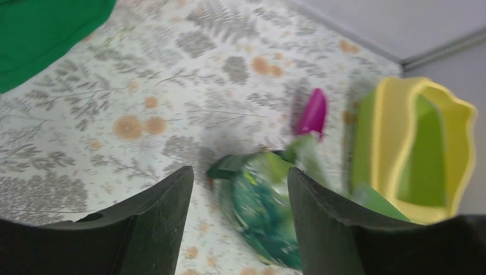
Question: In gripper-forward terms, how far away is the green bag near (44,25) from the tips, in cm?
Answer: Close to 26.4 cm.

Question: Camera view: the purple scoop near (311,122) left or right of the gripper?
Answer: The purple scoop near (311,122)? right.

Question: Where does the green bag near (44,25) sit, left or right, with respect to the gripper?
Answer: Left, as far as I can tell.

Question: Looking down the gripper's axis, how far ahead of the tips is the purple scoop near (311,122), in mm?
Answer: Roughly 267 mm ahead of the tips.

